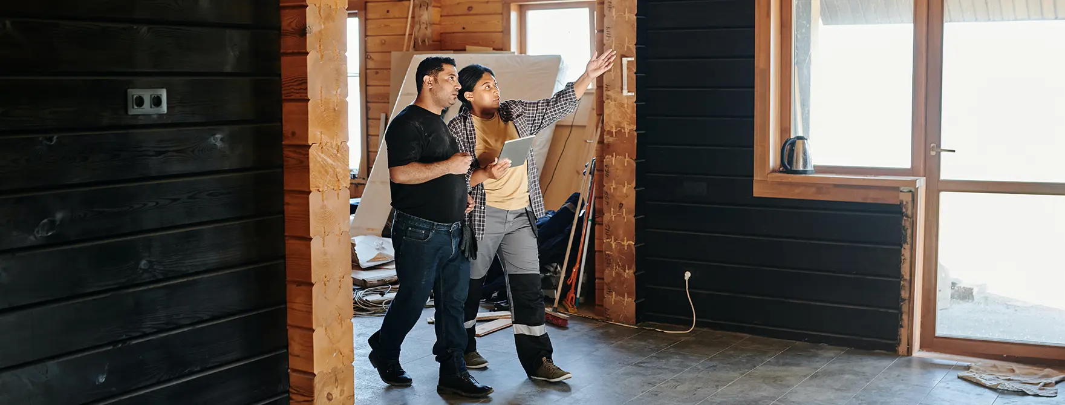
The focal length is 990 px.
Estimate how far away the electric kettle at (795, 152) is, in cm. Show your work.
Edge pixels: (797, 135), (797, 174)
Real size ~ 19.5 cm
Size in pixels = 174 - 135 = 39 px
Distance from the camera = focal length * real size / size in pixels = 990 * 19.5 / 39 = 495.0 cm
